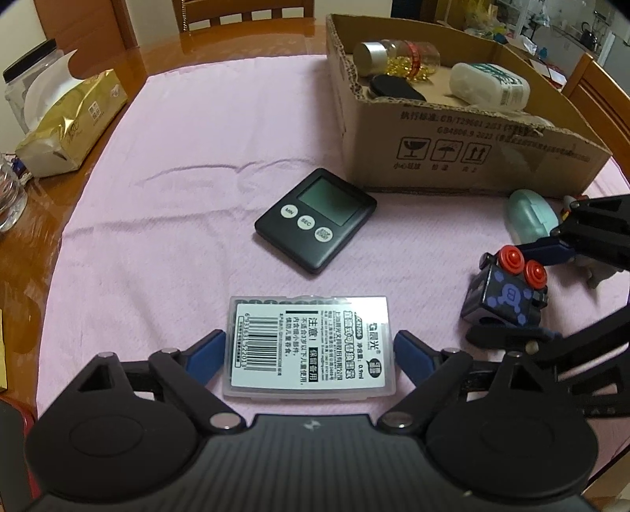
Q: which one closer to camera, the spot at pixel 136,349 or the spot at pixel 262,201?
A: That would be the spot at pixel 136,349.
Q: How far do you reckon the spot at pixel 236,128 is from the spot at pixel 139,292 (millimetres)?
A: 167 millimeters or so.
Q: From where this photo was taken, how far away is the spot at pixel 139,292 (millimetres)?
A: Somewhere near 168 millimeters.
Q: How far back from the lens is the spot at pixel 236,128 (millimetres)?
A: It's 242 millimeters away.
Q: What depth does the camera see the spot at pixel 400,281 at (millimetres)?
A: I'd say 175 millimeters.
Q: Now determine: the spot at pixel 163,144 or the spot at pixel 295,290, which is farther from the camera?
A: That's the spot at pixel 163,144.
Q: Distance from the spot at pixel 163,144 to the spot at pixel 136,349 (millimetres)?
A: Roughly 190 millimeters.
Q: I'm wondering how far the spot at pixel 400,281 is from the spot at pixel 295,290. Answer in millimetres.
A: They're about 65 millimeters apart.
